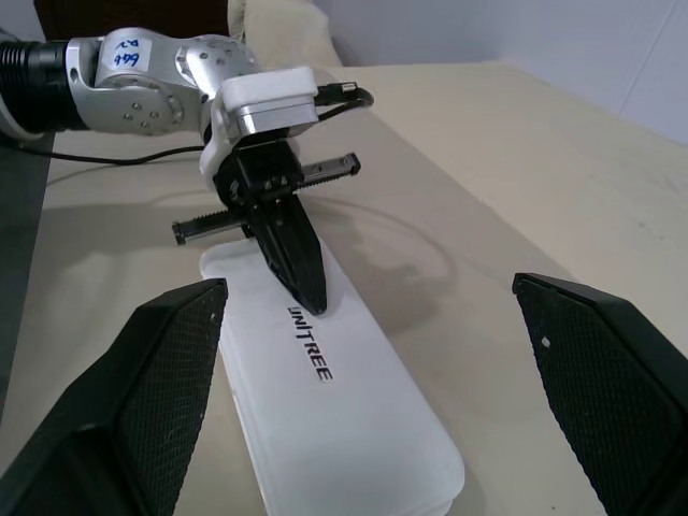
- What is the distance between the camera and point (305,96) in m? Digits only.
= 0.206
- Point (268,141) closer than 0.11 m to the lens? Yes or no?
= No.
- Can you measure point (305,96) to point (127,290) in m? Digits only.
= 0.179
- Point (426,486) or point (374,329), which one's closer?
= point (426,486)
- Which is nearer in depth, point (106,299) or point (366,447)?
= point (366,447)
- What is the distance between the camera and point (127,290) in m? Digits only.
= 0.283
